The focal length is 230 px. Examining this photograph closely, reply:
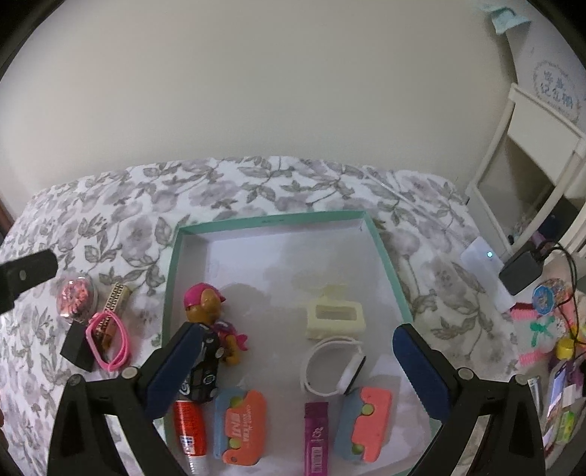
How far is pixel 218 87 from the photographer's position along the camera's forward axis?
0.324m

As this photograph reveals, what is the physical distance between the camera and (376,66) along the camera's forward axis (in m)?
0.286

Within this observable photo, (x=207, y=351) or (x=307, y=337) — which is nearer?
(x=207, y=351)

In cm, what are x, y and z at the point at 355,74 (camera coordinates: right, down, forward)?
(10.1, -27.3, 30.3)

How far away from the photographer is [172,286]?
209 millimetres

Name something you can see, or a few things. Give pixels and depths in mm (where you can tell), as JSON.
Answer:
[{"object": "white watch", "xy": [334, 367], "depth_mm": 183}, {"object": "black cube", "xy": [78, 347]}, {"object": "red tube", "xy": [190, 427], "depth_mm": 125}, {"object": "box floor", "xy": [284, 255], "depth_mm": 260}, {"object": "teal-rimmed box", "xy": [171, 277], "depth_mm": 211}, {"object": "cream hair clip", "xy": [334, 317], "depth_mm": 189}]

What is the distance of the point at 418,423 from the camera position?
140mm

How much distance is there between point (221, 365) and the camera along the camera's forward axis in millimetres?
180

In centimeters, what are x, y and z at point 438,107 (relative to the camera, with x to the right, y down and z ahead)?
(26.7, -25.2, 31.6)

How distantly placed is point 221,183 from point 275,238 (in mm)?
145

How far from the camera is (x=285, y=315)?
0.707 ft

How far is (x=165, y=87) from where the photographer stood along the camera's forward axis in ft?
1.016

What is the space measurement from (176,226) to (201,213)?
4.0cm

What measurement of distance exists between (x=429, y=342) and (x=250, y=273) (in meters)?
0.211

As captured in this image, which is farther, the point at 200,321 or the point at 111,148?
the point at 111,148

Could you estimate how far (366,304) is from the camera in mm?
224

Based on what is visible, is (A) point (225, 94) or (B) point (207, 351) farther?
(A) point (225, 94)

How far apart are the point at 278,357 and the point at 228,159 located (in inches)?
13.48
